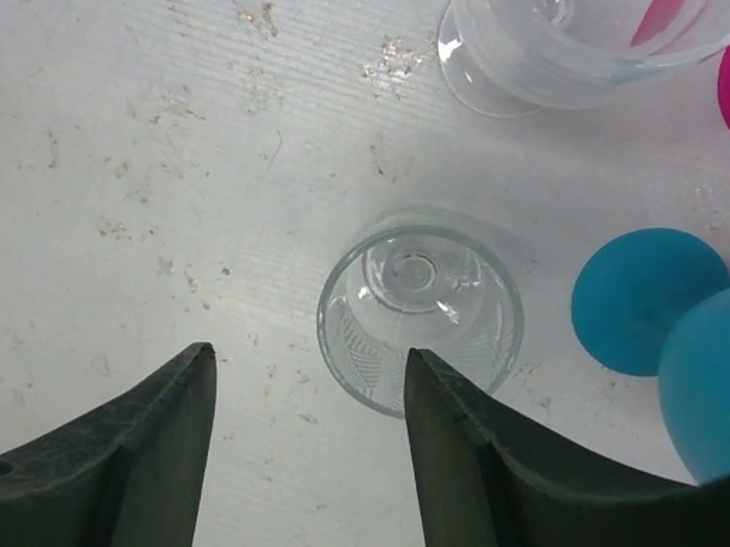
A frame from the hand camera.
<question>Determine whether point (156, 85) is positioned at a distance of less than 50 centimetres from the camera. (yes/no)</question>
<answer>yes</answer>
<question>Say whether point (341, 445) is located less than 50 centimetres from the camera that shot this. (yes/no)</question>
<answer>yes</answer>
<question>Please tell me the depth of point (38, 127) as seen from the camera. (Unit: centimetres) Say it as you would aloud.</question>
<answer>thirty-one centimetres</answer>
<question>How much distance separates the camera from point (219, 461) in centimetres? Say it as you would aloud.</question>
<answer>thirty-five centimetres</answer>
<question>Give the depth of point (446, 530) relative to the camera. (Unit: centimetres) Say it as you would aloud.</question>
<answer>ten centimetres</answer>
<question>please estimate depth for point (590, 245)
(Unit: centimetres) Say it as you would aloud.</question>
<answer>thirty-one centimetres</answer>
